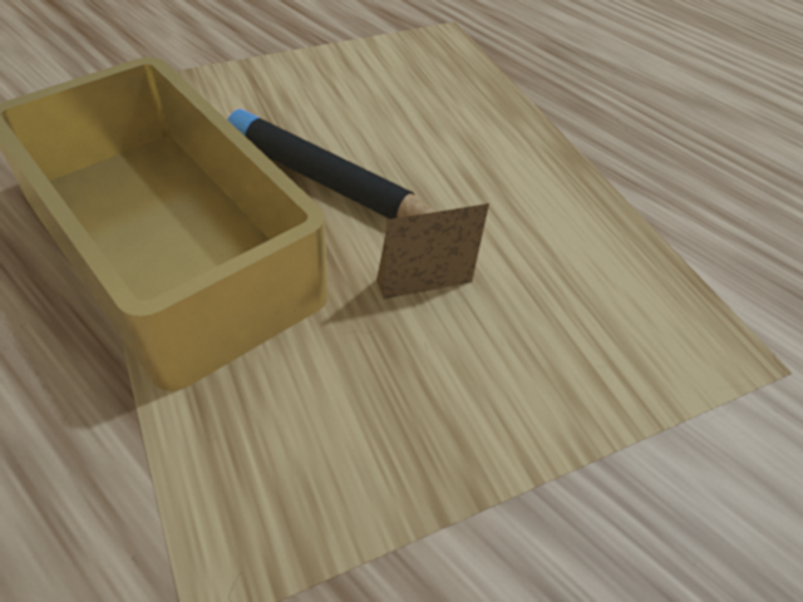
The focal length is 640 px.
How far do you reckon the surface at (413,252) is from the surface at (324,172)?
0.082m.
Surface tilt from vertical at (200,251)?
90°.
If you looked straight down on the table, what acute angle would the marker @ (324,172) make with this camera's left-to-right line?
34°.
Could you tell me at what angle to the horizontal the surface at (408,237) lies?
90°.
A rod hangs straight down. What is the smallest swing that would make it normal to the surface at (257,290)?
90°.
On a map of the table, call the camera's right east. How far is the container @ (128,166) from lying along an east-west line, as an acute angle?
50°.
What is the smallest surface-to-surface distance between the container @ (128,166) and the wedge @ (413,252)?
0.024m.
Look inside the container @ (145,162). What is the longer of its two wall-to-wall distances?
0.138m.
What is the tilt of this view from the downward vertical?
39°.
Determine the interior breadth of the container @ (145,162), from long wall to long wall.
0.071m.
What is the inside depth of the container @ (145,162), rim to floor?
0.043m.
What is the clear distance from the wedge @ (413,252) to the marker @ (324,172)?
0.010m.
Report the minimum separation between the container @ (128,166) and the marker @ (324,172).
0.018m.
